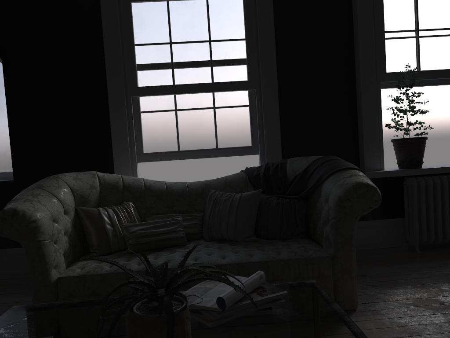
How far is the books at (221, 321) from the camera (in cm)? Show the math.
Edges: (190, 312), (256, 312)
Actual span ≈ 26.9 cm
Span in pixels = 256 - 190 = 66 px
Focal length ≈ 390 px
Distance = focal length × actual span / span in pixels = 390 × 26.9 / 66 = 159.0 cm
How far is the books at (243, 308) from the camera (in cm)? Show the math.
Edges: (194, 317), (284, 301)
Actual span ≈ 37.3 cm
Span in pixels = √((284 - 194)² + (317 - 301)²) = 91 px
Distance = focal length × actual span / span in pixels = 390 × 37.3 / 91 = 159.9 cm
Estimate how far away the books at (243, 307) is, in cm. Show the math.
Edges: (211, 314), (284, 300)
Actual span ≈ 30.2 cm
Span in pixels = √((284 - 211)² + (314 - 300)²) = 74 px
Distance = focal length × actual span / span in pixels = 390 × 30.2 / 74 = 159.2 cm
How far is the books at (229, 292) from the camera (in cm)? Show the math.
Edges: (188, 300), (265, 279)
Actual span ≈ 32.2 cm
Span in pixels = √((265 - 188)² + (300 - 279)²) = 80 px
Distance = focal length × actual span / span in pixels = 390 × 32.2 / 80 = 157.0 cm
